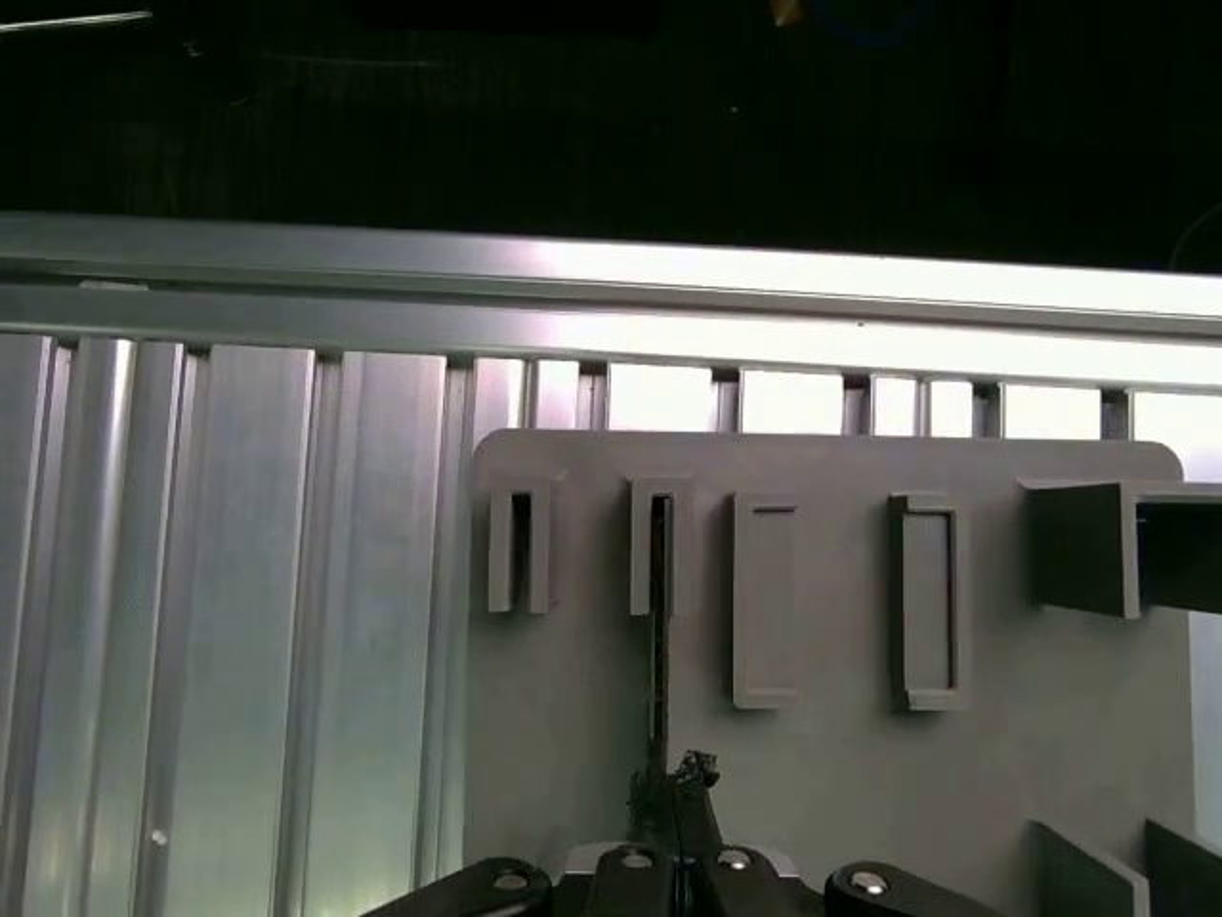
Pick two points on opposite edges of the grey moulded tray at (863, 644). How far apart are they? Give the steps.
Physical size ≈ 20.9 cm
Opposite edges: (468, 667), (1188, 681)
Apparent size = √((1188 − 468)² + (681 − 667)²) = 720 px
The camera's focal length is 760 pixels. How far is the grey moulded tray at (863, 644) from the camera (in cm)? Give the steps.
Distance from the camera = focal length × physical size / apparent size = 760 × 20.9 / 720 = 22.1 cm
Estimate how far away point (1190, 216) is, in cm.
105.2
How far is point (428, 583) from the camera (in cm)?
22.0
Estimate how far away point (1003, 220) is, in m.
1.04
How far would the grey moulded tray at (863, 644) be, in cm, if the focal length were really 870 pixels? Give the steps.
Distance from the camera = focal length × physical size / apparent size = 870 × 20.9 / 720 = 25.3 cm
